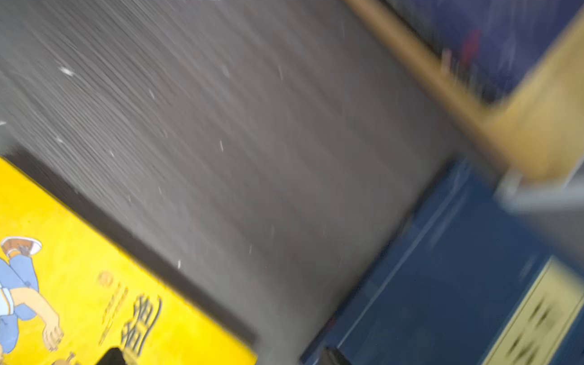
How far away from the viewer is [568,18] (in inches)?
8.44

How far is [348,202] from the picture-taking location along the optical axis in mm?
238

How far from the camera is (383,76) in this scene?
26.2 cm

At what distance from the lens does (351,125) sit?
248 mm

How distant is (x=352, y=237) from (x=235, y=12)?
0.182 meters

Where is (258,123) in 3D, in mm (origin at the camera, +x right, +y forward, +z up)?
(-27, 226, 40)

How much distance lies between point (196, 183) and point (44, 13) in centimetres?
16.0

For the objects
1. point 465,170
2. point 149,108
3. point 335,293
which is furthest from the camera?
point 465,170

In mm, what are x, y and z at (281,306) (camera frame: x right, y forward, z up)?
(-9, 212, -81)

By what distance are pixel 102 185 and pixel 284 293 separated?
0.144 meters

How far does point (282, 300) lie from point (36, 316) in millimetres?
155

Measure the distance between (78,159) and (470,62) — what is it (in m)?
0.258

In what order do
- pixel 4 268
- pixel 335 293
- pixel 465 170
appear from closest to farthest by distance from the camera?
pixel 4 268
pixel 335 293
pixel 465 170

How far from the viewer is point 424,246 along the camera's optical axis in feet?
0.784

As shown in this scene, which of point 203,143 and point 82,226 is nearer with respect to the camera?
point 82,226

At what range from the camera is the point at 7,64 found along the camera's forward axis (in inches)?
6.91

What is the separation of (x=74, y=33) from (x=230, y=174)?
0.490 ft

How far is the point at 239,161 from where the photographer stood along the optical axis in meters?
0.217

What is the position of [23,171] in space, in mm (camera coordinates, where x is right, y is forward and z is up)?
(-180, 171, 7)

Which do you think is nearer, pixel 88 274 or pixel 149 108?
pixel 88 274

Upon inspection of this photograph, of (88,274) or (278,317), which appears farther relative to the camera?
(278,317)

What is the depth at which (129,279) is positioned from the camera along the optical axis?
0.554ft

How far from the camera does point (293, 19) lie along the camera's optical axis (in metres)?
0.246
